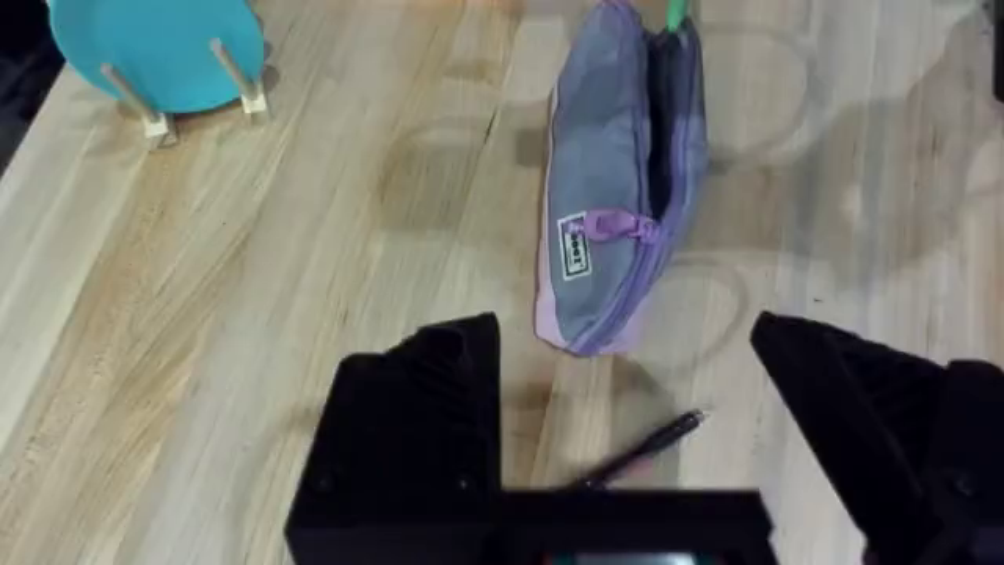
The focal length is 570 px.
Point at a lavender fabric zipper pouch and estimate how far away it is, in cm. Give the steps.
Location: (629, 131)
Opposite edges: (547, 173), (699, 186)
Size in pixels = sqrt((699 - 547)**2 + (186 - 173)**2) = 153 px
Real size ~ 9.4 cm
Distance from the camera = focal length * real size / size in pixels = 570 * 9.4 / 153 = 35.0 cm
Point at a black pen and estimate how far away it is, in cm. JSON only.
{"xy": [661, 440], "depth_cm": 36.6}
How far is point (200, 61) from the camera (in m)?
0.38
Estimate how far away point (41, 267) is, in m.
0.38
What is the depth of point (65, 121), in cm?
40.7
